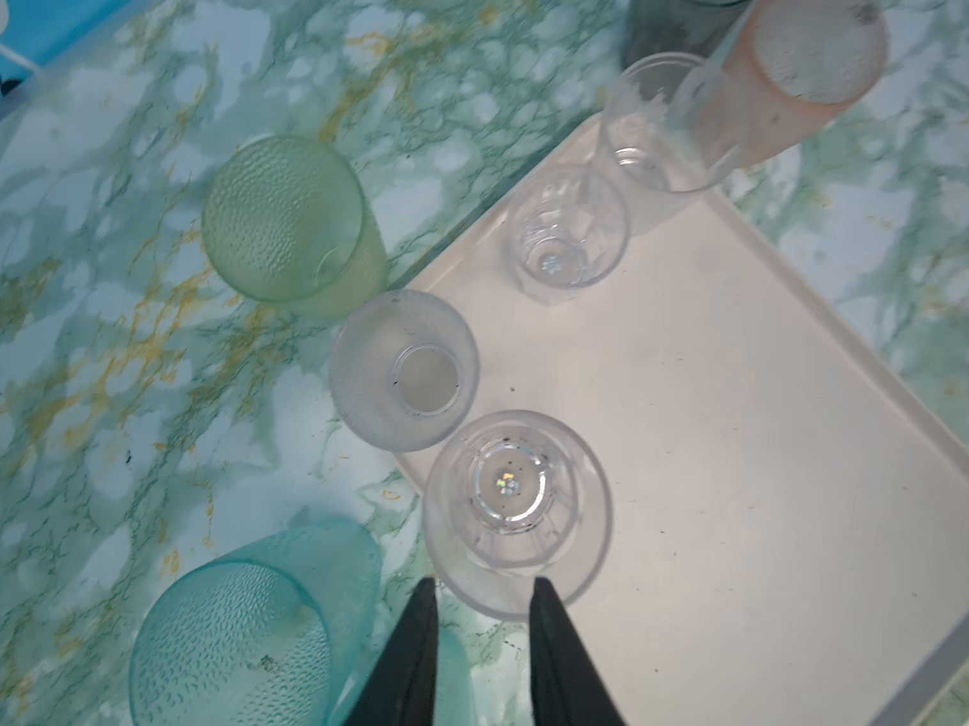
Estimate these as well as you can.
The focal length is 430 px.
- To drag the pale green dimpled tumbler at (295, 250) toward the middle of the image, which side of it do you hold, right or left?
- Right
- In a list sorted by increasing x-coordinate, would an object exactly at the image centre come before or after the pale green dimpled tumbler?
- After
